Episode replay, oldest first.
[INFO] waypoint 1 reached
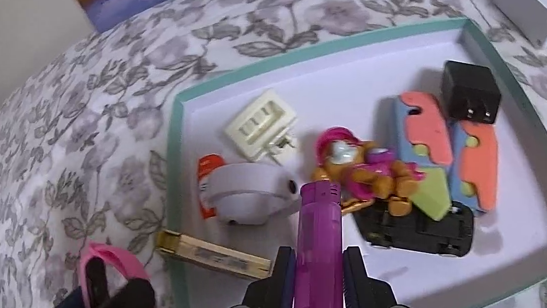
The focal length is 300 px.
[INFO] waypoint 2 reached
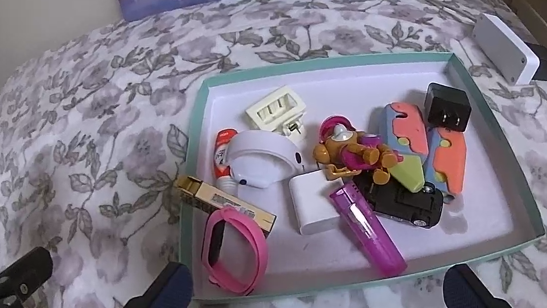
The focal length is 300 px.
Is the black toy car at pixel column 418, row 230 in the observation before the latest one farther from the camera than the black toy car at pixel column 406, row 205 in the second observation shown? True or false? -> false
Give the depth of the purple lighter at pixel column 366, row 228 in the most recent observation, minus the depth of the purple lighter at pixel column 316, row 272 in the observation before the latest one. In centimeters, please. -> 9.5 centimetres
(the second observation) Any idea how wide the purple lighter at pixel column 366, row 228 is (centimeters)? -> 2.1 centimetres
